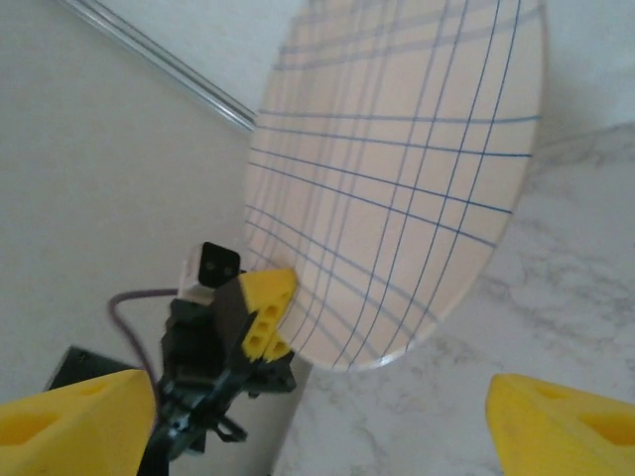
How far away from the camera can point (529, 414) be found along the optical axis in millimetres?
76

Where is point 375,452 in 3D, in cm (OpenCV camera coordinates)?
(8.8, 31.9, 58.5)

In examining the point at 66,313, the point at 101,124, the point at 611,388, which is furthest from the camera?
the point at 101,124

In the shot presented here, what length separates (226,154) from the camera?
32.79 inches

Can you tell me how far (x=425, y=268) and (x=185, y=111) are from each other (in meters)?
0.744

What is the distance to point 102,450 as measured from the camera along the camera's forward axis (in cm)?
7.4

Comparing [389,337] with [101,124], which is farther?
[101,124]

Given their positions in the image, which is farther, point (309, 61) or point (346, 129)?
point (309, 61)

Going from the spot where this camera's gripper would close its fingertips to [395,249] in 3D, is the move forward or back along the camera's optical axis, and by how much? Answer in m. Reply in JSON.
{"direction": "forward", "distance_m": 0.102}

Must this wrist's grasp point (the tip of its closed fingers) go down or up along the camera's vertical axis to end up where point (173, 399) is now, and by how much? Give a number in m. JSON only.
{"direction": "down", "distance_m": 0.075}

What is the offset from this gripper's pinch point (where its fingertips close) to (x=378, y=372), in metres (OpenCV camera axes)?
(0.103, 0.186, 0.567)

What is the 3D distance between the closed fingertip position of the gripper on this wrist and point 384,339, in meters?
0.101

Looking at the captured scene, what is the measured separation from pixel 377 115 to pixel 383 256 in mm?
81

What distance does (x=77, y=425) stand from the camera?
0.219 feet

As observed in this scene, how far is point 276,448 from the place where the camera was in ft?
2.744

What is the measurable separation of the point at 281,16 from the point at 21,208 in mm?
504

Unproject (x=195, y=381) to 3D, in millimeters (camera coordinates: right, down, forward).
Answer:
(-80, 93, 257)

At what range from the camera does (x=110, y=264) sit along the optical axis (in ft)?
2.257

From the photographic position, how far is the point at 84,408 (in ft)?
0.232

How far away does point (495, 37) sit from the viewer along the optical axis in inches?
6.23

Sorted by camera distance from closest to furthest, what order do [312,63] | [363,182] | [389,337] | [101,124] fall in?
[389,337]
[363,182]
[312,63]
[101,124]

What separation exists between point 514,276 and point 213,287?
0.419m

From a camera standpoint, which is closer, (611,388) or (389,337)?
(389,337)

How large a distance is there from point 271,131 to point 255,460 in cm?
74.5

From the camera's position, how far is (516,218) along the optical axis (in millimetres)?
581

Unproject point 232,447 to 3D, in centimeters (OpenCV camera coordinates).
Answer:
(-17.2, 42.0, 78.9)

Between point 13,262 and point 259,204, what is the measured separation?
0.519m
